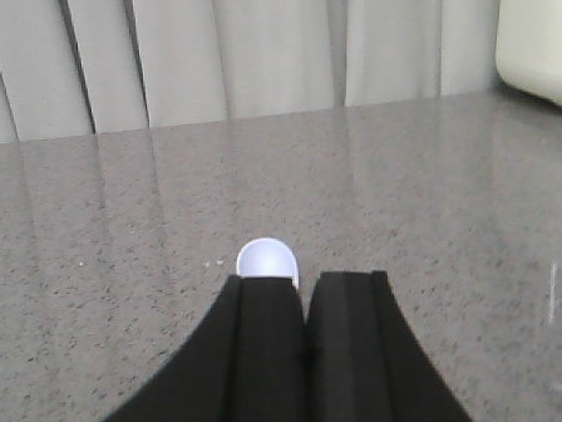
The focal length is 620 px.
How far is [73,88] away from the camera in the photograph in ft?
2.259

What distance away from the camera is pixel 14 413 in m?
0.307

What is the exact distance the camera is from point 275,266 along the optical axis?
1.237 ft

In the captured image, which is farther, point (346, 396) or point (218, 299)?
point (218, 299)

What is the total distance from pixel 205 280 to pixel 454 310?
154 mm

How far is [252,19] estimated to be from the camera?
0.711 metres

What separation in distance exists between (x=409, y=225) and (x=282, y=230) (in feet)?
0.301

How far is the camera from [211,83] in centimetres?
71.5

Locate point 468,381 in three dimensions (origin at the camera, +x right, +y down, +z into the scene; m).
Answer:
(0.088, 0.080, 0.298)

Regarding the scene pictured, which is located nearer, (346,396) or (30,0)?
(346,396)

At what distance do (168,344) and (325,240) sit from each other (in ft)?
0.457

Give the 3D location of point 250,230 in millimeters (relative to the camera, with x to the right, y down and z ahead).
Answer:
(-23, 14, 459)

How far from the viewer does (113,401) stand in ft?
1.012

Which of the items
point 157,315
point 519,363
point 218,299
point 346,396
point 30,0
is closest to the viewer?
point 346,396

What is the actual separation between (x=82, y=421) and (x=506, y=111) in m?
0.544

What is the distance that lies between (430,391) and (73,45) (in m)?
0.675

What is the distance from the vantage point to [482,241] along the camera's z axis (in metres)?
0.416

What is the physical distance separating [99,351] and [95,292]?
0.062 metres

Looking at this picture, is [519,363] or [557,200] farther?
[557,200]

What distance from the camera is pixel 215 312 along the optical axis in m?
0.100

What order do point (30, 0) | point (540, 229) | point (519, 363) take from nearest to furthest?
1. point (519, 363)
2. point (540, 229)
3. point (30, 0)

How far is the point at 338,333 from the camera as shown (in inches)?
3.68

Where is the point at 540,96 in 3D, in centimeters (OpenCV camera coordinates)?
(28.3, -12.5, 66.5)
